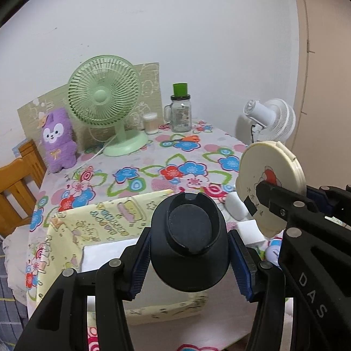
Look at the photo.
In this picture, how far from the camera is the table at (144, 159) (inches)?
19.1 inches
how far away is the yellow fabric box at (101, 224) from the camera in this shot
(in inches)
8.9 inches
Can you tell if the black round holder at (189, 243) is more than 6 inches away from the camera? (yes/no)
no
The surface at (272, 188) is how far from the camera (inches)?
3.9 inches
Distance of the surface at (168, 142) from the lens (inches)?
21.9 inches
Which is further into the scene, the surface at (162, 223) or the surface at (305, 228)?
the surface at (162, 223)
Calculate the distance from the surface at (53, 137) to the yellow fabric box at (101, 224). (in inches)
17.1 inches
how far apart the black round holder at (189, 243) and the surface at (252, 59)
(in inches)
39.4 inches
